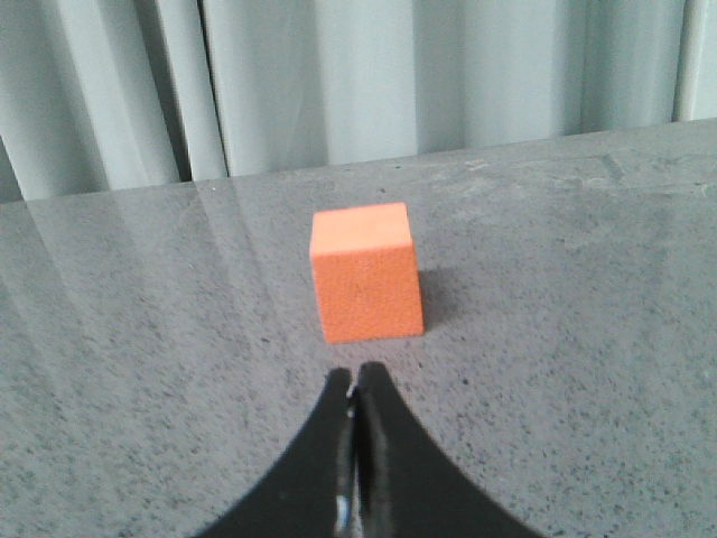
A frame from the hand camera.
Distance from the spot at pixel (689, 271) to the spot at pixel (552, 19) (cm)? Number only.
36

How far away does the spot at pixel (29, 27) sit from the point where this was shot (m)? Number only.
0.63

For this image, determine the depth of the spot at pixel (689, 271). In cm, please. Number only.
36

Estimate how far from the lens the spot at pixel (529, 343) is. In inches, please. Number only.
12

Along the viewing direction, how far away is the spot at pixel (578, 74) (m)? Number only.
0.65

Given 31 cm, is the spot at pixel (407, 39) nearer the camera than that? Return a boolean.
False

